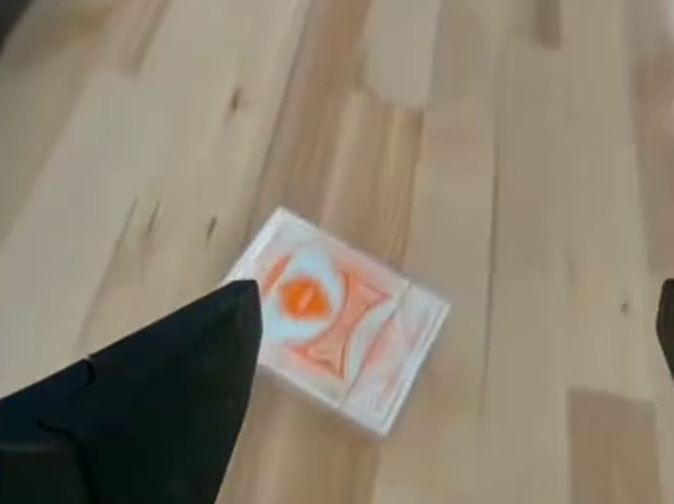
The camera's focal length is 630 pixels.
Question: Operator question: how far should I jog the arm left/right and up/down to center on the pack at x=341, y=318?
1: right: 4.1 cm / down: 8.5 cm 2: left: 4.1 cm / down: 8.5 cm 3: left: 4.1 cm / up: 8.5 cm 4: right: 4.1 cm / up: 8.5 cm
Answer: 2

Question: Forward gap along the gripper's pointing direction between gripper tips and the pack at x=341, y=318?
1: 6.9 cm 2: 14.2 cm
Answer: 2

